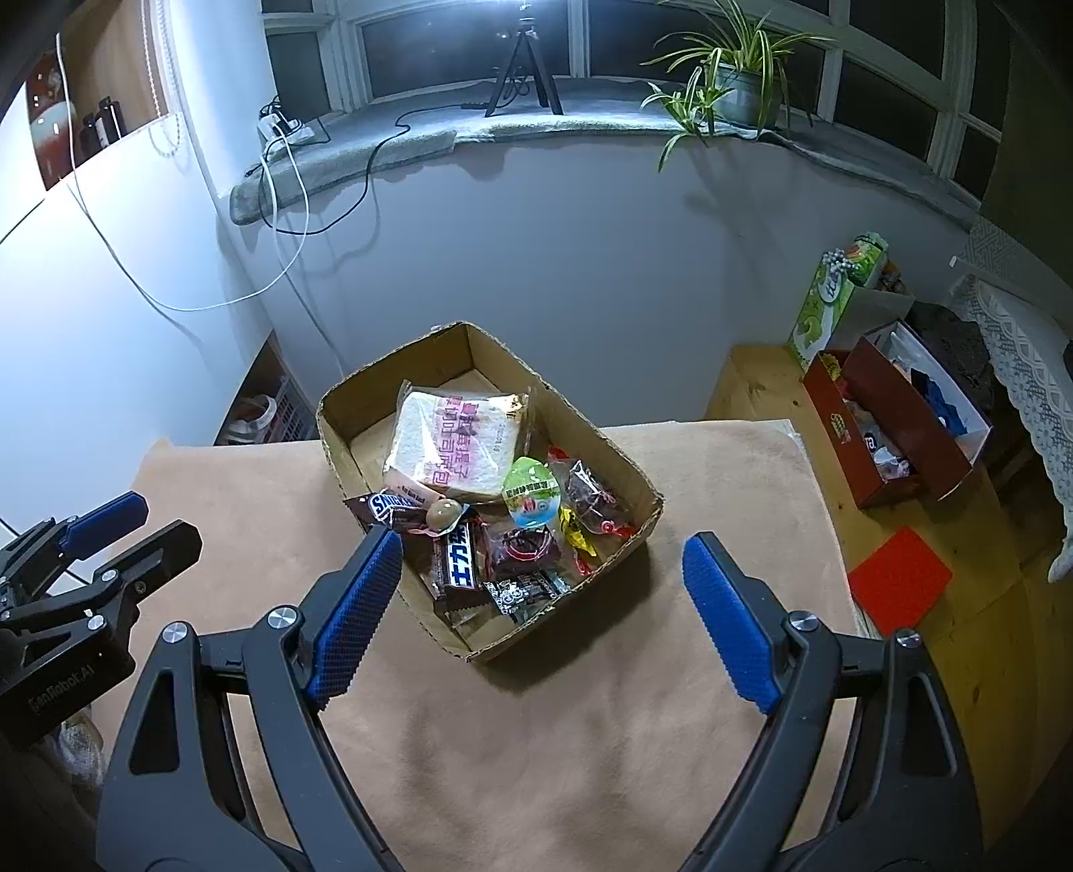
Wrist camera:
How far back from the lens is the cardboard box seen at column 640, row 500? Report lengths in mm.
282 mm from the camera.

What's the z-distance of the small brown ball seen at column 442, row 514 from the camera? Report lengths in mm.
About 286 mm from the camera.

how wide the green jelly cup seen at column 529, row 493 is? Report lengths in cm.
Roughly 3.9 cm.

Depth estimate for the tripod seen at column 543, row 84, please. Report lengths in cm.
Close to 46.6 cm.

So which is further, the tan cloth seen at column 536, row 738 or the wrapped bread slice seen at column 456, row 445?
It's the wrapped bread slice.

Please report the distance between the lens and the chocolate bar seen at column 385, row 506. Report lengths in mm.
The depth is 270 mm.

